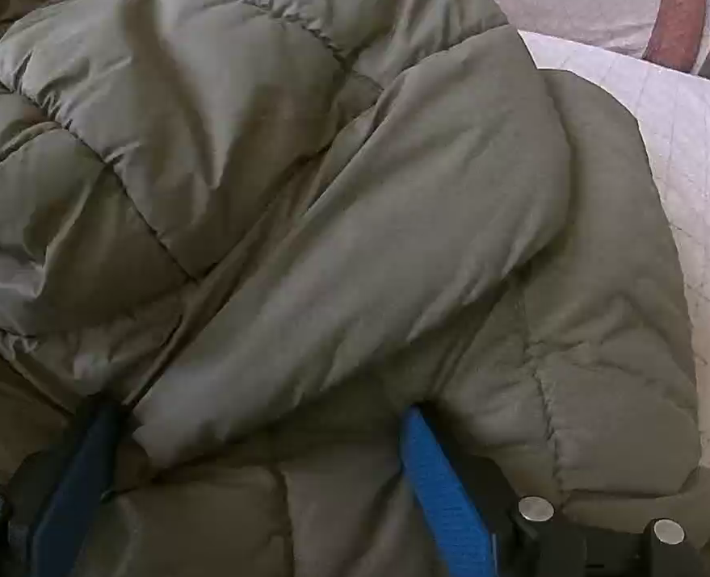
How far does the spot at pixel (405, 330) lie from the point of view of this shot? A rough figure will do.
10 cm
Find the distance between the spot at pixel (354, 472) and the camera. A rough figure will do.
10 cm
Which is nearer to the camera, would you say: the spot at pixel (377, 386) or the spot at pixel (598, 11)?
the spot at pixel (377, 386)
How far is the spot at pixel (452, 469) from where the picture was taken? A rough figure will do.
9 cm
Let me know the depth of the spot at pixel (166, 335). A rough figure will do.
9 cm
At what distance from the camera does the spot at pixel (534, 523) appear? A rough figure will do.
7 cm
